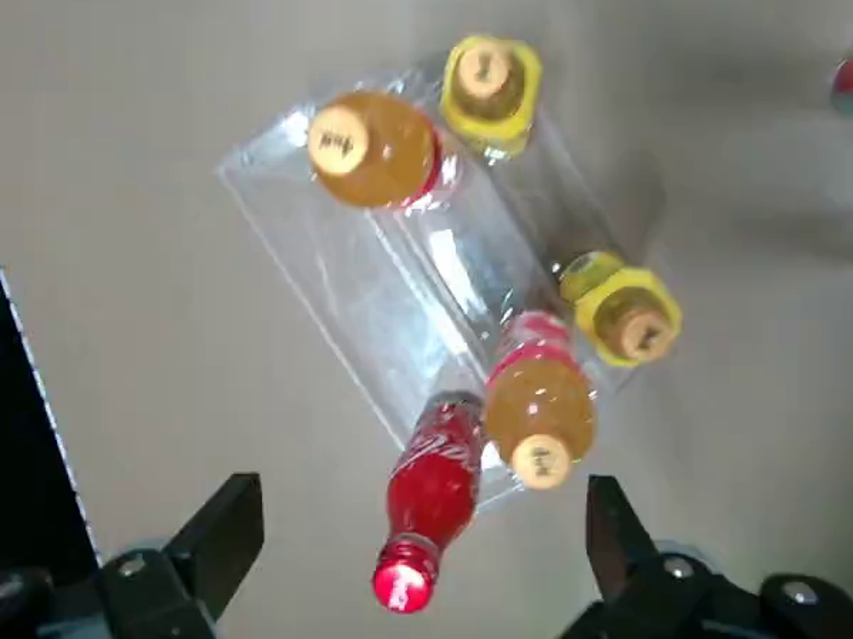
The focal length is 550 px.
Prompt: Is the cap seen at (538,461) sitting left or right of the fingertips?
Response: right

Prompt: How far must you still advance to be level with the cap seen at (538,461)? No need to be exact.
Response: 11 cm

